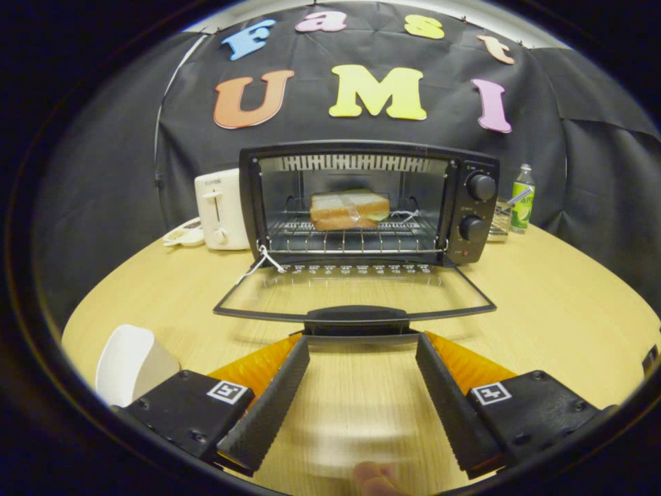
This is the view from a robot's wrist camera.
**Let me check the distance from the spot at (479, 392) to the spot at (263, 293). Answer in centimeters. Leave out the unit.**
25.7

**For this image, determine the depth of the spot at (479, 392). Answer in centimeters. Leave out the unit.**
5.4

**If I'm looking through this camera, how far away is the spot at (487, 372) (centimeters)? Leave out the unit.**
7.3

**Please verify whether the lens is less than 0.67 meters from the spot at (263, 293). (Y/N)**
Y

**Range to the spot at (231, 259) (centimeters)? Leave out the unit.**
38.0

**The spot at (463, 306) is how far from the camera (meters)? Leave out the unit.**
0.208

